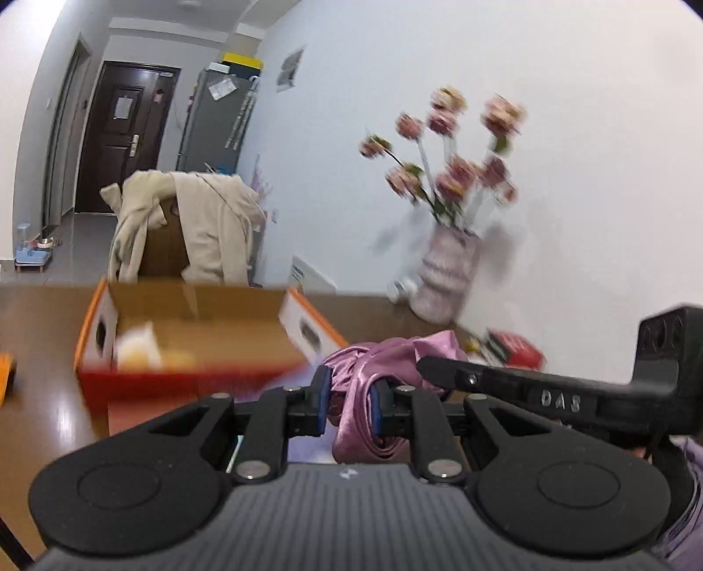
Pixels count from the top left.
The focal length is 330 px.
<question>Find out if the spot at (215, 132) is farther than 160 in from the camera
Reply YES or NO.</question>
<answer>NO</answer>
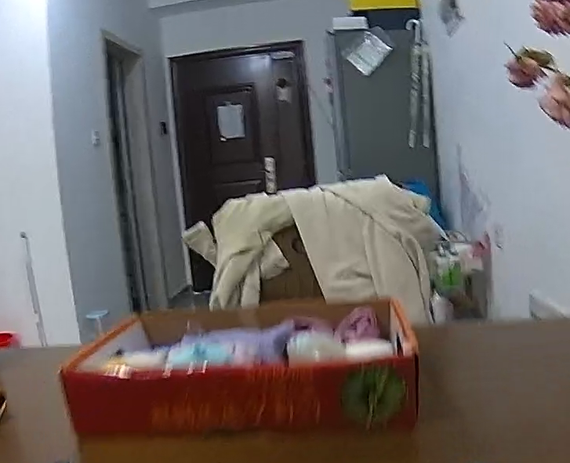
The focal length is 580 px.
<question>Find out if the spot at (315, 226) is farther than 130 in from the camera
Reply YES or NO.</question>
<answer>NO</answer>
